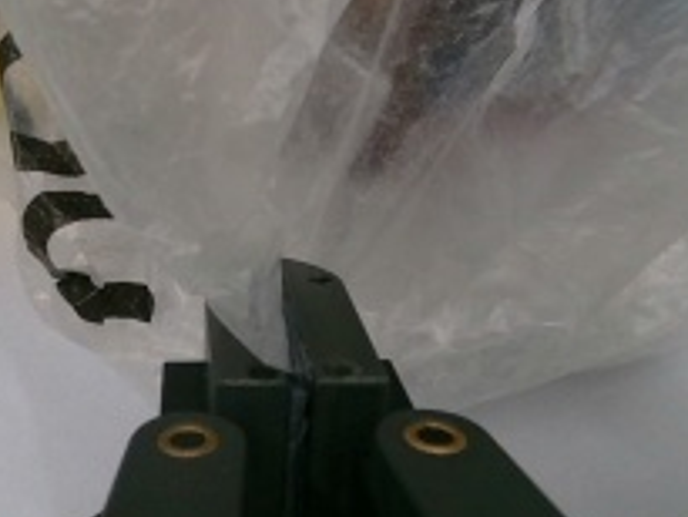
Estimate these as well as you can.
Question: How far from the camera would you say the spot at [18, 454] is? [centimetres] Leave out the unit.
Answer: 13.4

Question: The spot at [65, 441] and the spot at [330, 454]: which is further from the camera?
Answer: spot at [65, 441]

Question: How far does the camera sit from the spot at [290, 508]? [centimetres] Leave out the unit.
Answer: 8.0

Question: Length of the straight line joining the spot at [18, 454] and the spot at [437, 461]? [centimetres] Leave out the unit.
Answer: 10.0

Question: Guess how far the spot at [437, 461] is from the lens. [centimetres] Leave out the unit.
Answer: 6.9

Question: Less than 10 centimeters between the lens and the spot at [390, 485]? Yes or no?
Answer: Yes.

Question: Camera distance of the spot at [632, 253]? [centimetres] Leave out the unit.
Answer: 14.9

